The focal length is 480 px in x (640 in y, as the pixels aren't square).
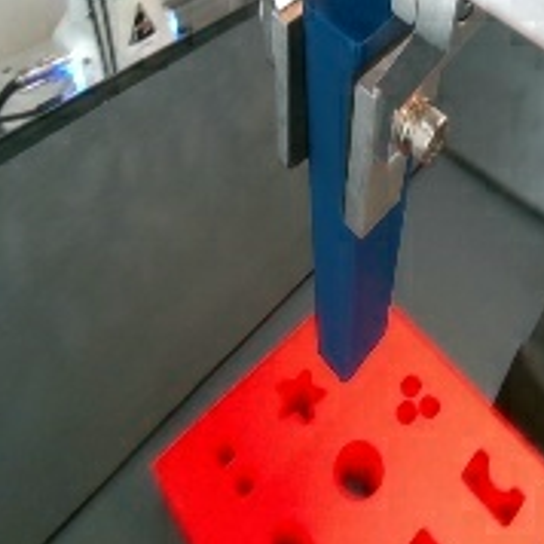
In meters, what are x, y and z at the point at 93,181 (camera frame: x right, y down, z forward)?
(-0.151, -0.058, 0.416)

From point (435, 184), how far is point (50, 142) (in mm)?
444

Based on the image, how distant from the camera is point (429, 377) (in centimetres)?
40.3

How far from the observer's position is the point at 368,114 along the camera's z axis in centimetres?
11.6

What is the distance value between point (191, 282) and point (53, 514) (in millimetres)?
181

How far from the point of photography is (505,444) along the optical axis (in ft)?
1.208

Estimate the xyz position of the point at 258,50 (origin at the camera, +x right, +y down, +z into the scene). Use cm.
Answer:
(-1.4, -17.3, 49.9)

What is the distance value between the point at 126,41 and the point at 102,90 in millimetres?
177

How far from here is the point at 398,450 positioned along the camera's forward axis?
1.215 ft

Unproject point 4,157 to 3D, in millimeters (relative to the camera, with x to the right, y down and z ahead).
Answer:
(-208, -67, 386)

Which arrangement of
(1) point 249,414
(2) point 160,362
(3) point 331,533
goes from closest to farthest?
(3) point 331,533
(1) point 249,414
(2) point 160,362

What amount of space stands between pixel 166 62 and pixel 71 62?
22.0 centimetres

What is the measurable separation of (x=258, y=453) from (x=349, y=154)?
27.4 cm

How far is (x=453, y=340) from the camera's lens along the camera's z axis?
0.483 meters

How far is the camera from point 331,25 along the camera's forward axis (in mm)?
118

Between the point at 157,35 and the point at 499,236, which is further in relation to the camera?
the point at 157,35

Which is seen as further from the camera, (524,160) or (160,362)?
(524,160)

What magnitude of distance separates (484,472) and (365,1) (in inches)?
12.99

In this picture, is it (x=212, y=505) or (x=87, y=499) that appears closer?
(x=212, y=505)

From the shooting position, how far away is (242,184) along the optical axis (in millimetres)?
487

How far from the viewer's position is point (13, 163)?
388 millimetres

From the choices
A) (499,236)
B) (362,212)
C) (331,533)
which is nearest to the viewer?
(362,212)

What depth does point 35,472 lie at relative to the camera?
38.8cm
